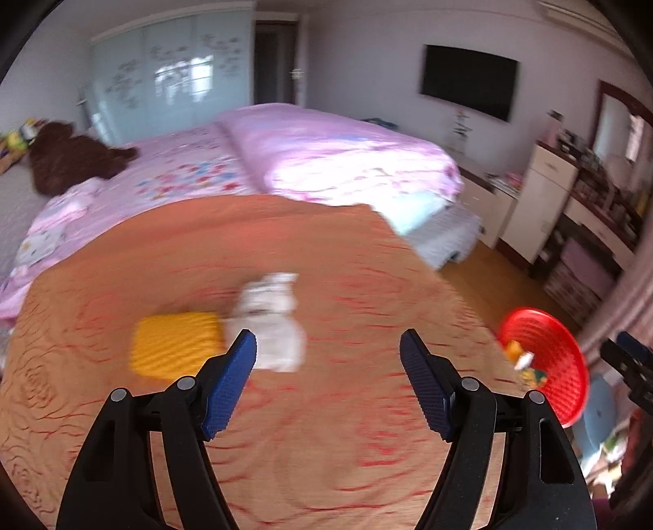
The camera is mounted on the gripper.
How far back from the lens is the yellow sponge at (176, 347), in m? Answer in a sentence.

Looking through the camera, the yellow sponge at (176, 347) is about 0.163 meters away.

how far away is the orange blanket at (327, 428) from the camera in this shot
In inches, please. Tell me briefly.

The depth of the orange blanket at (327, 428) is 6.0 inches.

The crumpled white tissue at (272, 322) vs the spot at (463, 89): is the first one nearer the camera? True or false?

true

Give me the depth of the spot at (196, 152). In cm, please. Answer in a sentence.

The estimated depth of the spot at (196, 152) from the camera is 106.2 centimeters.

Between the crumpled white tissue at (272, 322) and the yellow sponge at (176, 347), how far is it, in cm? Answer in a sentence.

Measured in 3D, the distance from the yellow sponge at (176, 347) to the crumpled white tissue at (272, 322) is 8.0 centimeters.

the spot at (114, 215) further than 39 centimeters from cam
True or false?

true

